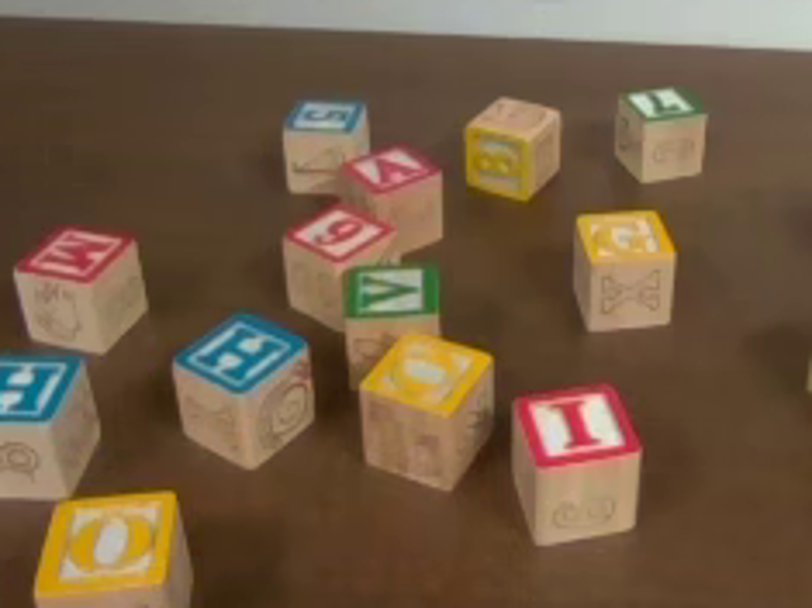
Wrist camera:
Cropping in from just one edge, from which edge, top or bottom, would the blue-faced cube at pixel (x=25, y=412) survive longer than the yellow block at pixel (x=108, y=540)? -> Bottom.
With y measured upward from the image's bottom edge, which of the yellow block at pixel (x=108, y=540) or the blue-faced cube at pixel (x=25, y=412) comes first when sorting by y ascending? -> The yellow block.
